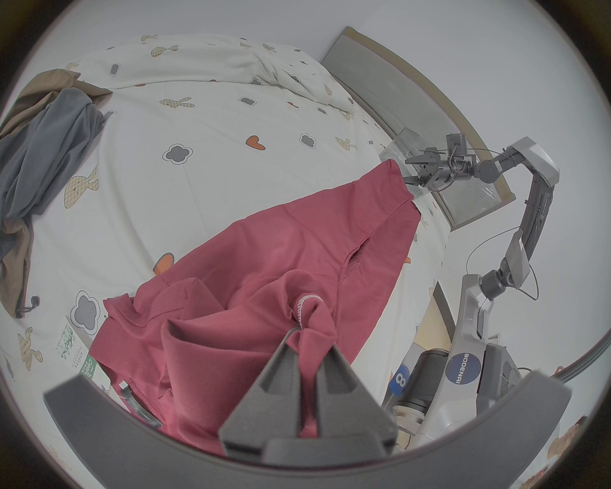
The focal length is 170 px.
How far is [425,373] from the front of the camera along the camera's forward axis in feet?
0.941

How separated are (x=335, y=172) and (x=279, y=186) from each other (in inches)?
6.37

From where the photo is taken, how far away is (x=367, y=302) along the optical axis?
0.242m

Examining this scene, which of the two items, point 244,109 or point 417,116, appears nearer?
point 244,109

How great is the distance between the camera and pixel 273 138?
306 mm

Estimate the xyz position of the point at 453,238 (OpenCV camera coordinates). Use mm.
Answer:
(986, -43, 867)

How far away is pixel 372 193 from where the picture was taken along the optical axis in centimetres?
32.3

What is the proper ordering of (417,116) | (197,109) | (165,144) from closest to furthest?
(165,144) < (197,109) < (417,116)

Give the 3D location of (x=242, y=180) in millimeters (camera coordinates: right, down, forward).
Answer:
(-97, -98, 235)

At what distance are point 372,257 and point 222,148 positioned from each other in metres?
0.323

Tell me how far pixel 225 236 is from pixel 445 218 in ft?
3.453

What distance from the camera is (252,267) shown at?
0.176m

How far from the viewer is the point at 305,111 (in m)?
0.426

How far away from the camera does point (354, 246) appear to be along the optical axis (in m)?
0.254

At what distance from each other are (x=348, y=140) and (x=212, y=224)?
488 mm

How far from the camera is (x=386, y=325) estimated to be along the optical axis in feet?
0.870

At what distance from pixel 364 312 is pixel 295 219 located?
6.78 inches

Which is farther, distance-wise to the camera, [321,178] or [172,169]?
[321,178]

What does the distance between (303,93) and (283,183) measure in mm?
468

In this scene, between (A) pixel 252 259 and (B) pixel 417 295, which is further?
(B) pixel 417 295

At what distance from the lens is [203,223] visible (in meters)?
0.187

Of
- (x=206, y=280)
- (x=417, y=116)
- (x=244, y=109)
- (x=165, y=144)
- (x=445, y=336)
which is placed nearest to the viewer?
(x=206, y=280)

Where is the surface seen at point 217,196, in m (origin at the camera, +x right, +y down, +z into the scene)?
(-0.121, -0.067, 0.208)
